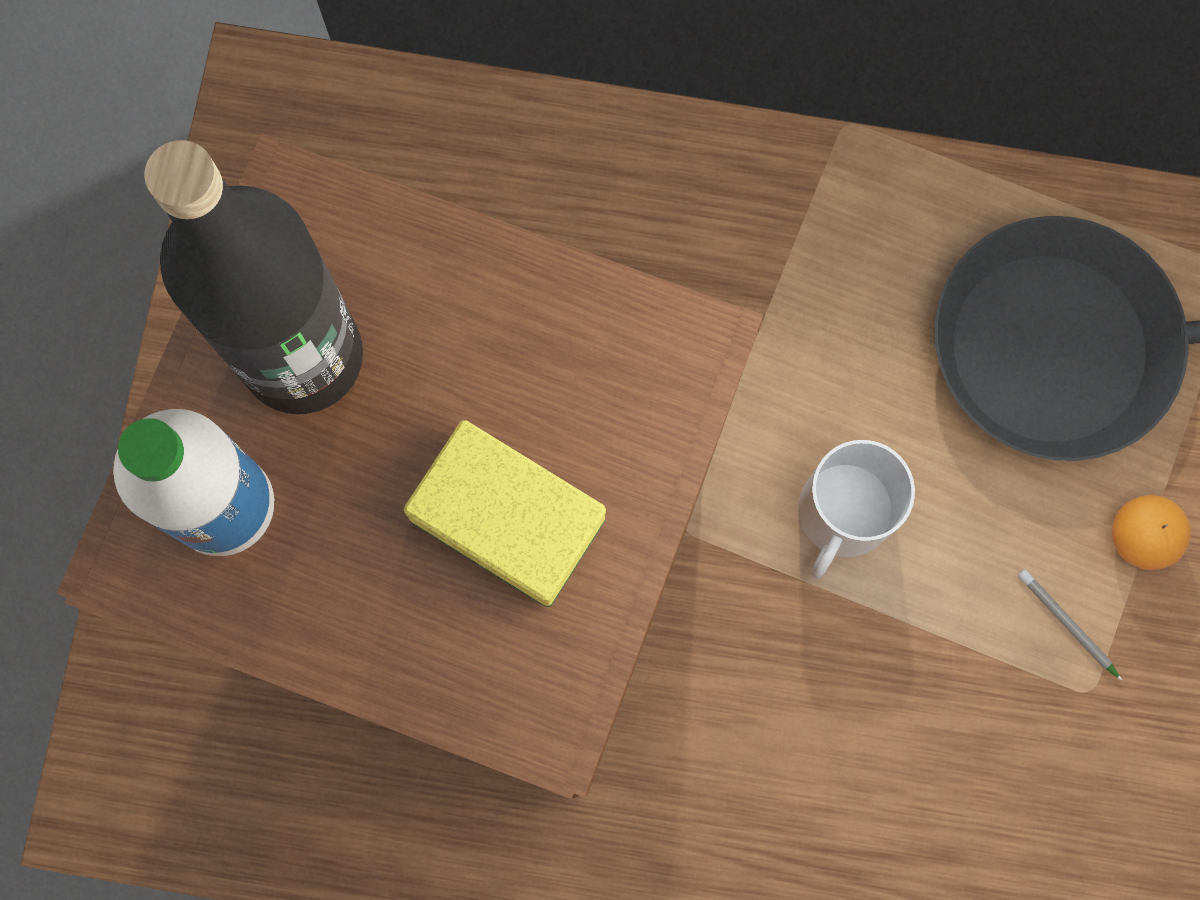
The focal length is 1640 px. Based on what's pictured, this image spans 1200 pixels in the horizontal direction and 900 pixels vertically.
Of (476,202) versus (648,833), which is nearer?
(648,833)

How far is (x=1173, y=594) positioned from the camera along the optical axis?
5.079 feet

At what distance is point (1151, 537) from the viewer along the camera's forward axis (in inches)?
58.87

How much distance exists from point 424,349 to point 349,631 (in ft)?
0.580

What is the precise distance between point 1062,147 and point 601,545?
1.406 metres

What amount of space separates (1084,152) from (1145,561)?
0.837 meters

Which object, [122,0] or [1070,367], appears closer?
[1070,367]

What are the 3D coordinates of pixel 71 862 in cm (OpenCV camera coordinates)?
(-48.1, 37.5, 149.5)

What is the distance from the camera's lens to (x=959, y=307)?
1595 mm

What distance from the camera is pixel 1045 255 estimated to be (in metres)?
1.609

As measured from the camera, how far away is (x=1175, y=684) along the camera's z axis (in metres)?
1.531

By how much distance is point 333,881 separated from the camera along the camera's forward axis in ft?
4.896

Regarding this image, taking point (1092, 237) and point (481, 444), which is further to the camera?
point (1092, 237)

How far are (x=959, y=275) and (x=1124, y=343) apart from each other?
17.7 centimetres

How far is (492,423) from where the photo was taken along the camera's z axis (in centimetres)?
99.6

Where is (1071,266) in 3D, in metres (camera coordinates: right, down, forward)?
(0.461, -0.179, 1.608)

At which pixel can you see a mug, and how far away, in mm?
(855, 500), 1560 mm

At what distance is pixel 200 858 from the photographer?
149.6 centimetres
